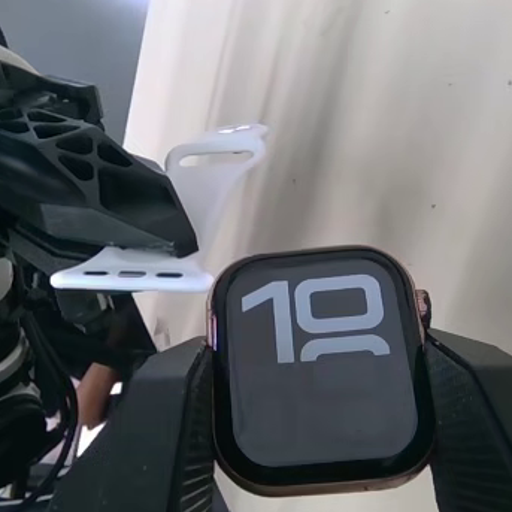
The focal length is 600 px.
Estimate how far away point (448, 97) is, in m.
0.182
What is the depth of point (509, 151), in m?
0.157
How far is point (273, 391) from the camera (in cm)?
9.1
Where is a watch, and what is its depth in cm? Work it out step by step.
Position in the image: (320, 367)
Endpoints: (310, 249), (329, 493)
Apparent span = √((329 - 310)² + (493 - 249)²) = 245 px
Physical span ≈ 4.0 cm
Depth = focal length · physical span / apparent span = 600 · 4.0 / 245 = 9.8 cm
